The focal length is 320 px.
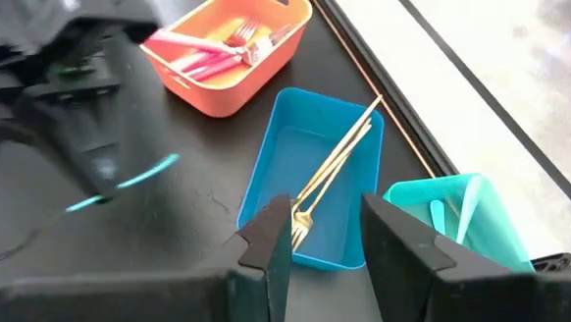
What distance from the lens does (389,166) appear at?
421 millimetres

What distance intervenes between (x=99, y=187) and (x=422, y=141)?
38.0 cm

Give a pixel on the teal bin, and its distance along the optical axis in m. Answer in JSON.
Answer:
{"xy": [473, 227], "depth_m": 0.356}

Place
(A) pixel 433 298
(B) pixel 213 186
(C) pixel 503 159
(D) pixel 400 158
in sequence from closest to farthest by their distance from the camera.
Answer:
(A) pixel 433 298, (B) pixel 213 186, (D) pixel 400 158, (C) pixel 503 159

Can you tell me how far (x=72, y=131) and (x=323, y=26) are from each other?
44.1 cm

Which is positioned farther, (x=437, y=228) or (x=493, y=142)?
(x=493, y=142)

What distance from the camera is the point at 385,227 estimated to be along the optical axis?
0.268 feet

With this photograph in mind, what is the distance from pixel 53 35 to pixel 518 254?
41.4 centimetres

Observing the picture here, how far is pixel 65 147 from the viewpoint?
20.6 cm

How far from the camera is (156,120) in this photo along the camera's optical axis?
1.354ft

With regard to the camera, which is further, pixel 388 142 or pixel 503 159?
pixel 503 159

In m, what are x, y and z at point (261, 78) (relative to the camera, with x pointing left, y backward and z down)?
(0.031, -0.417, -0.108)

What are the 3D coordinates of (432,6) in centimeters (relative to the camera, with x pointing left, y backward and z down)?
(-95.9, -205.0, -100.9)

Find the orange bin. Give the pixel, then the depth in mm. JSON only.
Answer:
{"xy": [229, 57], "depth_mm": 445}

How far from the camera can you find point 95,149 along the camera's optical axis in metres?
0.21

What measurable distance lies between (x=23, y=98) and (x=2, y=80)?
0.01 meters

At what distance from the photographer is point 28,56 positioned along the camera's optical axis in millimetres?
184

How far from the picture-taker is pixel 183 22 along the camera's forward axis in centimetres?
43.0

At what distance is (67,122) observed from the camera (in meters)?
0.20
